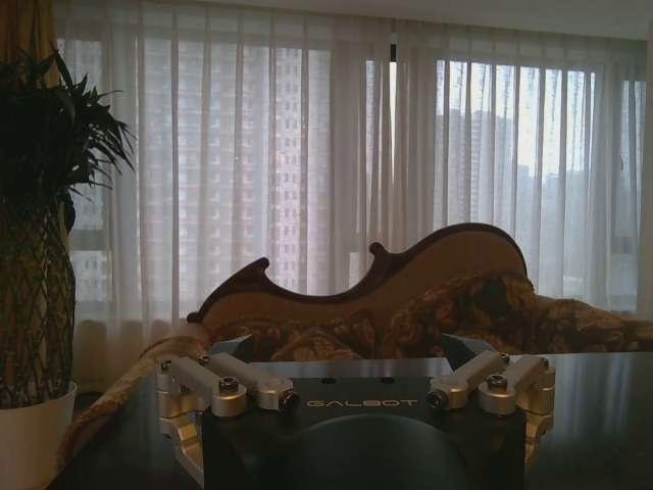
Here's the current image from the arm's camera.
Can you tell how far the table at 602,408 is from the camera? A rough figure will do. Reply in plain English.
Looking through the camera, the table at 602,408 is about 52 cm away.

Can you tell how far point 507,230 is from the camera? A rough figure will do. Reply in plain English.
Looking through the camera, point 507,230 is about 269 cm away.

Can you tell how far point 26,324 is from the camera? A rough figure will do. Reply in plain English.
Looking through the camera, point 26,324 is about 159 cm away.

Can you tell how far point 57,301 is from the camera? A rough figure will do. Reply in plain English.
Looking through the camera, point 57,301 is about 164 cm away.

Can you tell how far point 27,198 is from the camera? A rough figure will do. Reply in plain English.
Looking through the camera, point 27,198 is about 157 cm away.

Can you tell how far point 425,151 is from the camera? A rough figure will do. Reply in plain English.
Looking through the camera, point 425,151 is about 262 cm away.

